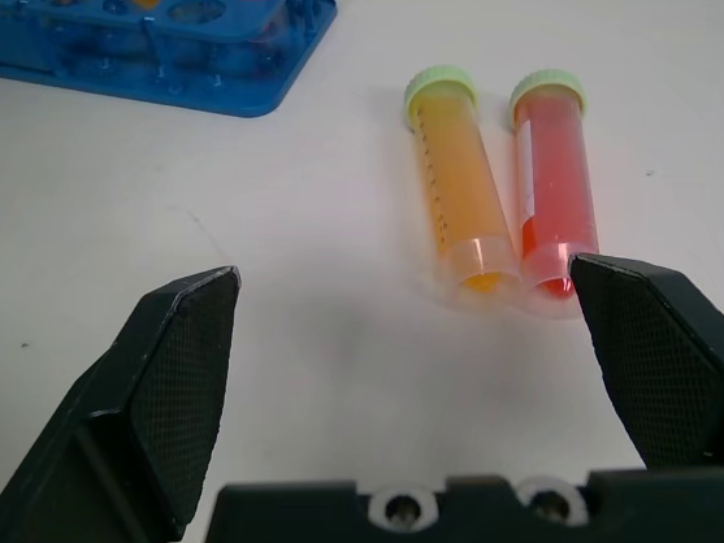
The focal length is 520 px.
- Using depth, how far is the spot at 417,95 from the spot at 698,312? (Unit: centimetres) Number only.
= 18.8
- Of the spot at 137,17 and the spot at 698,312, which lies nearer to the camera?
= spot at 698,312
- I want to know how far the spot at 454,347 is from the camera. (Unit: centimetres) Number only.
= 17.8
